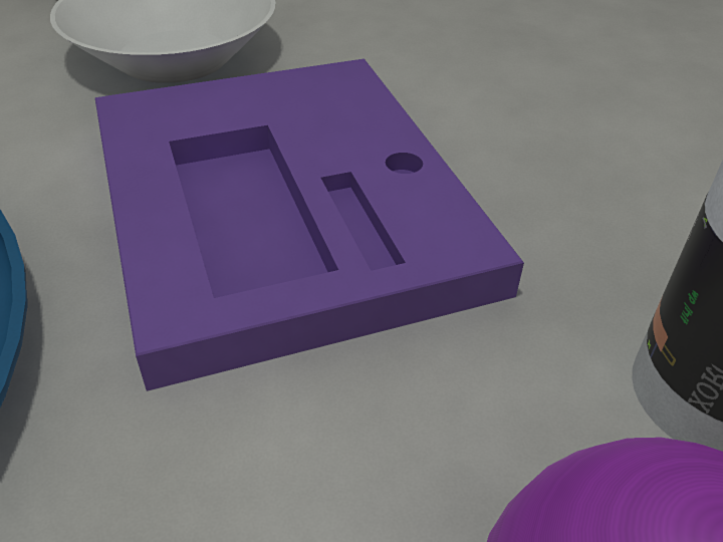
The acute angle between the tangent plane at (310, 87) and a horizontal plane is 0°.
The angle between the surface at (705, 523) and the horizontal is 10°.
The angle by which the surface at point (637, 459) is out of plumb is 54°.
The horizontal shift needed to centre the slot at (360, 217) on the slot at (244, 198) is 4 cm.
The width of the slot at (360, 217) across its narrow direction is 1 cm.
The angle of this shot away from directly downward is 47°.
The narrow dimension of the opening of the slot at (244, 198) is 4 cm.
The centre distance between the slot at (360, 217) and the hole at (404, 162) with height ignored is 4 cm.
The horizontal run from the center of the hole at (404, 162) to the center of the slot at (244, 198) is 6 cm.
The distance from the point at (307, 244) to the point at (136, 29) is 19 cm.
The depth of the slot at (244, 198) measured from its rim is 1 cm.
